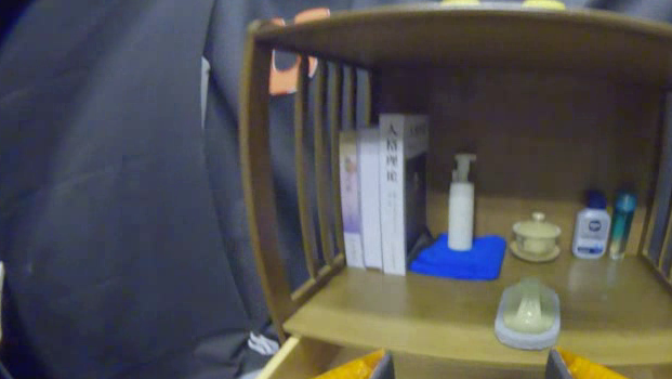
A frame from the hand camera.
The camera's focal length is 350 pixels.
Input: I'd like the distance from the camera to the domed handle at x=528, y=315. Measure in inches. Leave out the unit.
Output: 12.2
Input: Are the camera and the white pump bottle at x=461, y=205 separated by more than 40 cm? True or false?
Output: true
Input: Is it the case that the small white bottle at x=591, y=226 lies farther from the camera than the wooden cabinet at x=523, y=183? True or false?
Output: false
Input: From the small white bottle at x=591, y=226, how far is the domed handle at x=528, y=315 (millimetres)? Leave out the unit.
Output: 283
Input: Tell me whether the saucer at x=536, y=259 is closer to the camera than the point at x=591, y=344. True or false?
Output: false
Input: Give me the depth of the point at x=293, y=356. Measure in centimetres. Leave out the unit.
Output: 38.4
